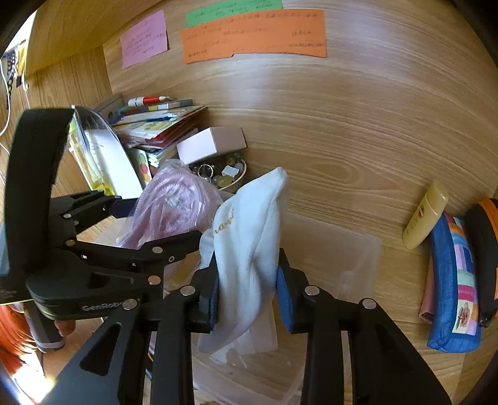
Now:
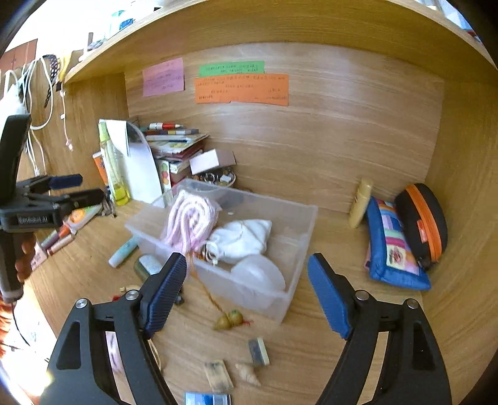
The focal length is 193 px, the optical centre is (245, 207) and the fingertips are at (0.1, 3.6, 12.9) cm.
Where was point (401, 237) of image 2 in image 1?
[472, 283]
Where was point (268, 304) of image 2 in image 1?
out of view
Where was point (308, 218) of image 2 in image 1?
[361, 251]
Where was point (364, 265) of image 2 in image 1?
[419, 314]
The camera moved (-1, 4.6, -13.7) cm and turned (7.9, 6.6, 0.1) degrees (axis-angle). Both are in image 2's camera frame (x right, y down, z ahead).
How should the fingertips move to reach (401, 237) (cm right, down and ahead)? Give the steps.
Same point in image 1: (472, 283)
Lens distortion: too large to triangulate
Estimated depth ≈ 23.0 cm
Right of the camera ≈ 24.7 cm
Down from the camera ≈ 4.9 cm
From the fingertips = (right, down, depth) − fingertips = (24.7, 4.9, 23.0) − (0.1, 3.6, 12.9) = (24.6, 1.3, 10.1) cm
If I closed now, would that point be between the fingertips? no
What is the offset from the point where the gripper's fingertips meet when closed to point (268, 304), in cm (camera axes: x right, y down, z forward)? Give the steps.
Same point in image 1: out of view, so can't triangulate
Estimated depth ≈ 19.1 cm
Right of the camera ≈ 2.4 cm
Down from the camera ≈ 10.6 cm
From the fingertips = (right, down, depth) − fingertips = (2.4, 10.6, 19.1) − (0.1, 3.6, 12.9) = (2.3, 7.0, 6.2) cm
If I closed now, would that point be between the fingertips? no
